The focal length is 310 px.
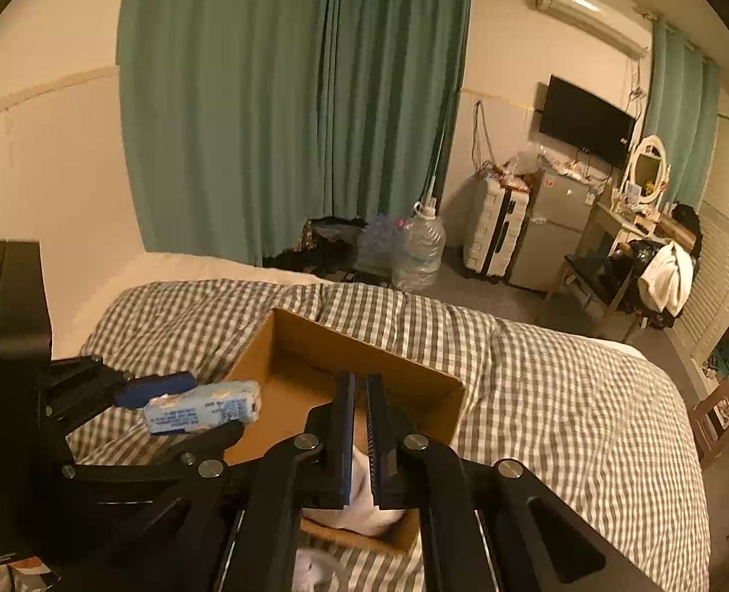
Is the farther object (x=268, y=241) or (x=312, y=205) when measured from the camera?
(x=312, y=205)

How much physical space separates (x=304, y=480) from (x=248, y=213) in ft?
4.792

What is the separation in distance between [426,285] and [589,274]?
918mm

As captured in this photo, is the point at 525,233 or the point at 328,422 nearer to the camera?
the point at 328,422

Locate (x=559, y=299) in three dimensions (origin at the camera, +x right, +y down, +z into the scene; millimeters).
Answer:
(1312, 25, 1762)

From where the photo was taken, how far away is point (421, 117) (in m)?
1.722

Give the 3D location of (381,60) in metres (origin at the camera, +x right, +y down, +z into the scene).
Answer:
(0.115, -1.494, 1.520)

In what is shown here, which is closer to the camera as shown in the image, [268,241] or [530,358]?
[530,358]

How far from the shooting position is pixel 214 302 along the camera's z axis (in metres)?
0.493

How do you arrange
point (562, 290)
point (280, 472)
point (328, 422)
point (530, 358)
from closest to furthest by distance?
point (280, 472), point (328, 422), point (530, 358), point (562, 290)

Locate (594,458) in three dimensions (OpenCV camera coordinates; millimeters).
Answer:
(337, 235, 302)

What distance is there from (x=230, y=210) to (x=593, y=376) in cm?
136.2

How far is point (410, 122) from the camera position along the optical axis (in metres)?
1.773

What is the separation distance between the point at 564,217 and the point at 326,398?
5.816 feet

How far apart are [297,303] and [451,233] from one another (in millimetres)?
1857

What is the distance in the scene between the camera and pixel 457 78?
149.7 centimetres

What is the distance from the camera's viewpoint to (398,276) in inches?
67.66

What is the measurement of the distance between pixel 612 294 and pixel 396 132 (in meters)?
1.600

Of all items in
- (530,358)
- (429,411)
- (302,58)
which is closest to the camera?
(429,411)

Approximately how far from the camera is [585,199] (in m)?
1.398

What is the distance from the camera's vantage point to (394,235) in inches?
72.38

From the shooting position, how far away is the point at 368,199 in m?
2.127

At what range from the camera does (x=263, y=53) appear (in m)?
0.976
